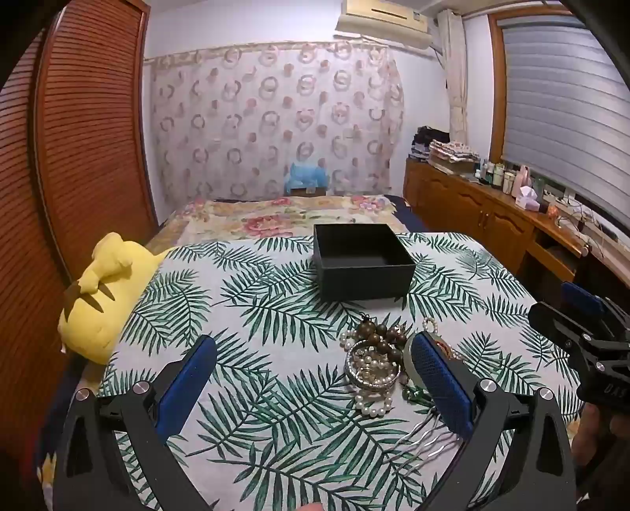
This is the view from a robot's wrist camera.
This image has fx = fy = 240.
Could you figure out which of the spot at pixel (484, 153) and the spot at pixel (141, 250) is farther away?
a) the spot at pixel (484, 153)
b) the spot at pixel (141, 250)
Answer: a) the spot at pixel (484, 153)
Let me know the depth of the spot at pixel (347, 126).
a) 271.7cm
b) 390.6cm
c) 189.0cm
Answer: c) 189.0cm
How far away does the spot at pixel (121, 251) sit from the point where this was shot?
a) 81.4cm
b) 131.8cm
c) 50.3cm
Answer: c) 50.3cm
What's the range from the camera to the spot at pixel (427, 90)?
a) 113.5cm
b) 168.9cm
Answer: b) 168.9cm
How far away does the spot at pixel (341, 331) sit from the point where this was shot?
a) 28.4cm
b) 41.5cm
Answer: a) 28.4cm
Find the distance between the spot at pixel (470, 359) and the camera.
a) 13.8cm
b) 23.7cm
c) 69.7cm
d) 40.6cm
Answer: b) 23.7cm
